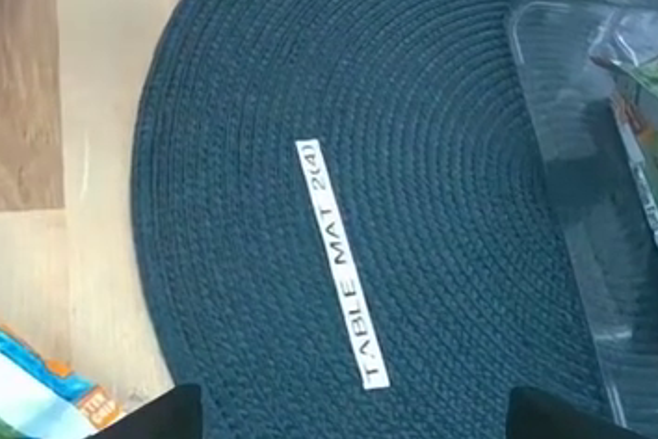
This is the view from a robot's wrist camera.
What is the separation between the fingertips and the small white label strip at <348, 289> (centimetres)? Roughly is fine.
10
